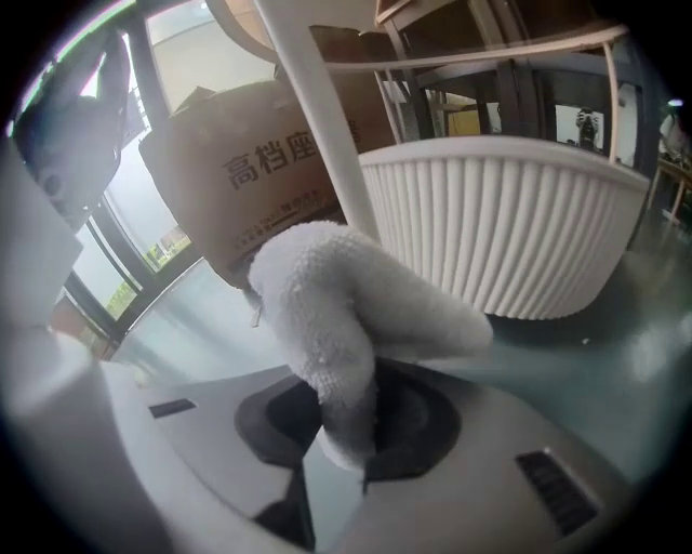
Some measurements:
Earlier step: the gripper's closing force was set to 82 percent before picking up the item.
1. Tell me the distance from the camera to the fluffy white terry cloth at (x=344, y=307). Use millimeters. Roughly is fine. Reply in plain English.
66 millimeters, roughly.
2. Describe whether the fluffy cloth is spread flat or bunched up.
The fluffy cloth is bunched up and bent over.
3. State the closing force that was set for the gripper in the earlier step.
82 percent
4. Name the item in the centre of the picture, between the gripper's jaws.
A fluffy white cloth
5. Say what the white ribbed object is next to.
The white ribbed object is next to a brown cardboard box.
